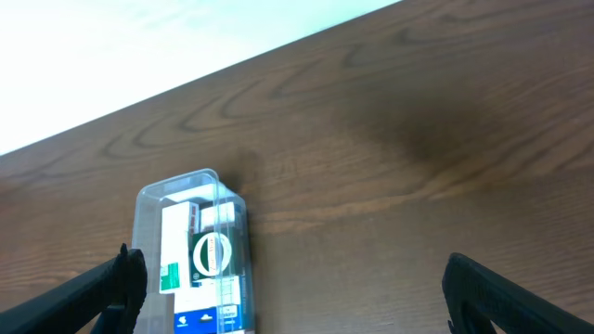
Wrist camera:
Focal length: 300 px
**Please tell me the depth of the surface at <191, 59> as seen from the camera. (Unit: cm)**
Approximately 57.3cm

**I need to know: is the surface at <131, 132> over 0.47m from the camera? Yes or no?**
Yes

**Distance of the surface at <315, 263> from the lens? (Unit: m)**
Approximately 0.406m

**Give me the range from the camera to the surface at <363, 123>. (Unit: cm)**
Approximately 45.6cm

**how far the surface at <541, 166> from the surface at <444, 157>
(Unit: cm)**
Approximately 10.6cm

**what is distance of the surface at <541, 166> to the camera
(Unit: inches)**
Approximately 14.0in

